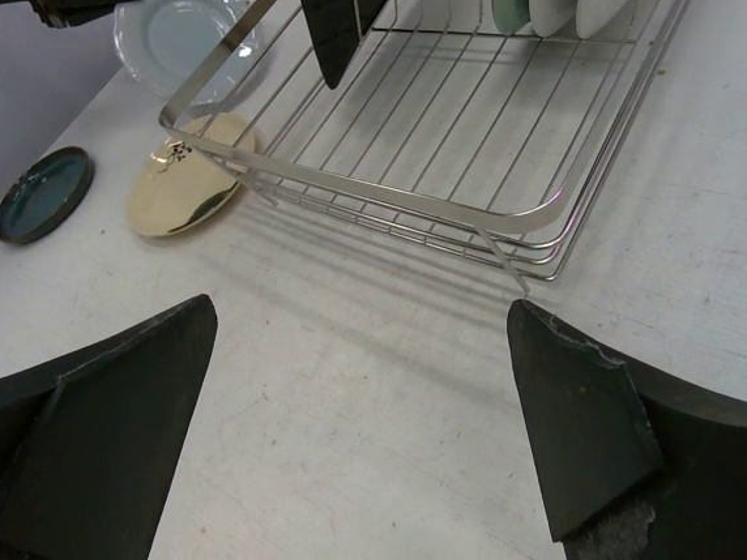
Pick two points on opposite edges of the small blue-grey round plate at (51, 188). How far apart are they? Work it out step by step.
Real span: about 13.7 cm
Opposite edges: (1, 239), (87, 154)
Span in pixels = sqrt((87 - 1)^2 + (239 - 154)^2) = 121 px
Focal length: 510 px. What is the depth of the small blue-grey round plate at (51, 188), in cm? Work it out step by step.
Distance from the camera = focal length * real span / span in pixels = 510 * 13.7 / 121 = 57.7 cm
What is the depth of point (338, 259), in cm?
38.6
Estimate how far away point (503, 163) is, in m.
0.374
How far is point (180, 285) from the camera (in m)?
0.440
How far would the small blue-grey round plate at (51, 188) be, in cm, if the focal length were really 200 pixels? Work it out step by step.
Distance from the camera = focal length * real span / span in pixels = 200 * 13.7 / 121 = 22.6 cm
